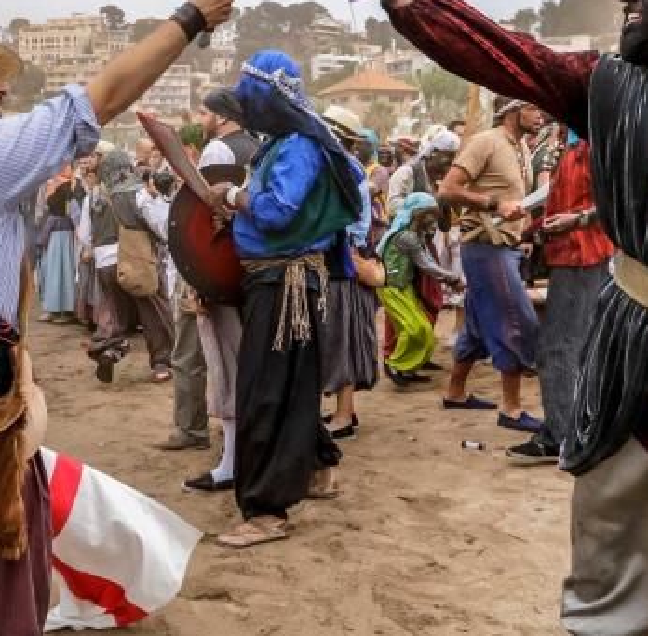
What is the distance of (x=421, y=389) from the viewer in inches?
304

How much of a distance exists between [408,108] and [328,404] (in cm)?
6944

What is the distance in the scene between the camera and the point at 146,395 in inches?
300

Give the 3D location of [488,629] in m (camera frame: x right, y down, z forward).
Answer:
(0.59, 1.10, 3.53)

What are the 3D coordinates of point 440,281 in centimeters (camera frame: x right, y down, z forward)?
(93, -29, 770)

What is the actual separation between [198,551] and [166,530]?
2.94ft

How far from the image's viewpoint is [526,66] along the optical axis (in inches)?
94.8

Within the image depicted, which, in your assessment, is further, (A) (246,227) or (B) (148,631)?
(A) (246,227)

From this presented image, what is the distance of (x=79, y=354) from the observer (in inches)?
376

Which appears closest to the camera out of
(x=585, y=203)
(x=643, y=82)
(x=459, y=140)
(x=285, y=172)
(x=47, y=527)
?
(x=643, y=82)

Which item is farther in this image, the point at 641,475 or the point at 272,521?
the point at 272,521

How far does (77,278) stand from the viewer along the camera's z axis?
11311mm

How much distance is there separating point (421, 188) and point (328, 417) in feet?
11.3

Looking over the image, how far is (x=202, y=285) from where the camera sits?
487cm

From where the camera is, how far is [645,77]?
2.33 m

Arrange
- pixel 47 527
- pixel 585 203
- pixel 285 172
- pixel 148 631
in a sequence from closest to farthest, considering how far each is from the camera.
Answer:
pixel 47 527
pixel 148 631
pixel 285 172
pixel 585 203

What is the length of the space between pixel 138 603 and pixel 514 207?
324 cm

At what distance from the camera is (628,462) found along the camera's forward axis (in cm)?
256

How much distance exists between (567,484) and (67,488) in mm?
2675

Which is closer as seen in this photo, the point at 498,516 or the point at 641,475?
the point at 641,475

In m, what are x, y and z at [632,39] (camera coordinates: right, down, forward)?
(0.78, -0.70, 2.35)

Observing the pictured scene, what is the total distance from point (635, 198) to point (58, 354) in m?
8.02

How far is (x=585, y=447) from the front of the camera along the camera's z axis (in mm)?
2562
